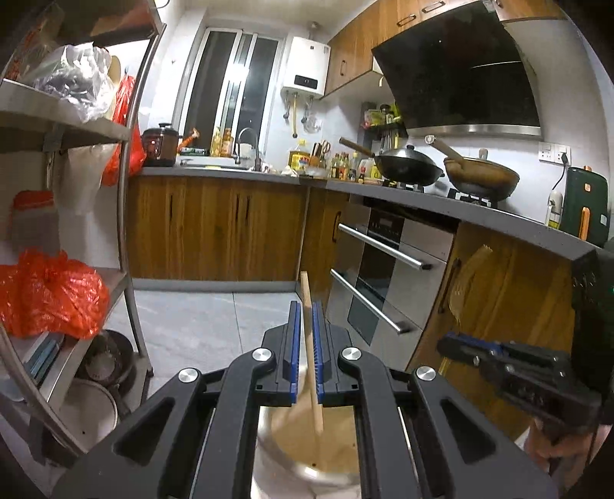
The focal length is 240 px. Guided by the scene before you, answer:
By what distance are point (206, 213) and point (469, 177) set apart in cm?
129.9

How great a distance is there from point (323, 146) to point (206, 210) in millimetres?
1042

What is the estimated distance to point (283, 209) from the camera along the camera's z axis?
1427 mm

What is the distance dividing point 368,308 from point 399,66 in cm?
125.7

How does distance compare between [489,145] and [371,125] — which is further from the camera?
[371,125]

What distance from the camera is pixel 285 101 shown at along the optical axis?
5.526 feet

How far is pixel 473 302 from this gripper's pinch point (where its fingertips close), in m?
0.513

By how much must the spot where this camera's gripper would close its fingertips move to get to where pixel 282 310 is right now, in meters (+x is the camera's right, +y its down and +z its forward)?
(-0.135, 0.324, 1.283)

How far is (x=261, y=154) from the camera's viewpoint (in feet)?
5.814

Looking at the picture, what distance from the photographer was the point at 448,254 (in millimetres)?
523

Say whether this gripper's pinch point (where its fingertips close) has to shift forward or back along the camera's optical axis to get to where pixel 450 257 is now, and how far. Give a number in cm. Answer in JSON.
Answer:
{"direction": "forward", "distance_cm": 38.8}

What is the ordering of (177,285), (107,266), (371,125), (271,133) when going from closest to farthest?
(107,266)
(177,285)
(371,125)
(271,133)

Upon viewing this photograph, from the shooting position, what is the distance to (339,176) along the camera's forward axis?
5.438 feet

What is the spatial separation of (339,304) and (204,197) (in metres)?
0.938

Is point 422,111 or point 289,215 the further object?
point 289,215

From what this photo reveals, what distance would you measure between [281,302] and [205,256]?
561mm

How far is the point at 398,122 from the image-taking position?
1.254 meters

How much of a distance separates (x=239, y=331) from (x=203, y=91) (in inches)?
75.02

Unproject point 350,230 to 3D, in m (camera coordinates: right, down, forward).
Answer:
(0.179, -0.083, 0.909)

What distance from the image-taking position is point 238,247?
1.409 m

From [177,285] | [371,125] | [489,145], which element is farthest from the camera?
[371,125]

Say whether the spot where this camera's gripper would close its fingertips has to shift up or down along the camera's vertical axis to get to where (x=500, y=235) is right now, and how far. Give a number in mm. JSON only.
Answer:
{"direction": "up", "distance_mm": 71}

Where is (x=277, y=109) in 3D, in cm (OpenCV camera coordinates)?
(-22.1, -117.7, 170.5)

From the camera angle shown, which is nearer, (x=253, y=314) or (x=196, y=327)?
(x=196, y=327)

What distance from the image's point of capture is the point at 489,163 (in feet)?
1.797

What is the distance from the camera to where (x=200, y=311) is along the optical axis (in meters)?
1.237

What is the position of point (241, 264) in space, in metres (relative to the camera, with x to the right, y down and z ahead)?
(-0.395, 0.082, 1.453)
